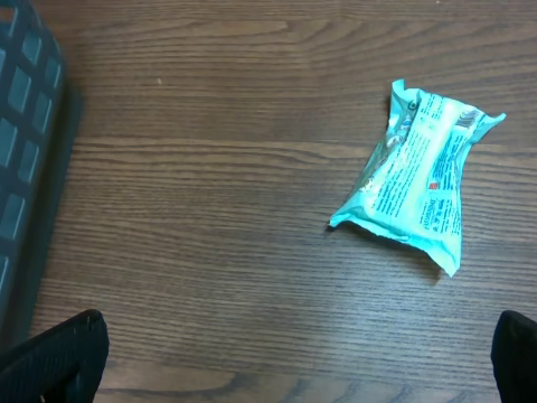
Determine the vertical component, in the gripper camera image, of the grey plastic basket seen at x=0, y=88's offset from the gripper's pointing line.
[A] up 4 centimetres
[B] down 4 centimetres
=> [A]
The teal packet seen at x=403, y=205, left or right of the fingertips, and how much?
[A] left 7 centimetres
[B] right 7 centimetres
=> [B]
Going 30 centimetres along the direction the fingers point: short of the teal packet seen at x=403, y=205 still?
[A] No
[B] Yes
=> [A]
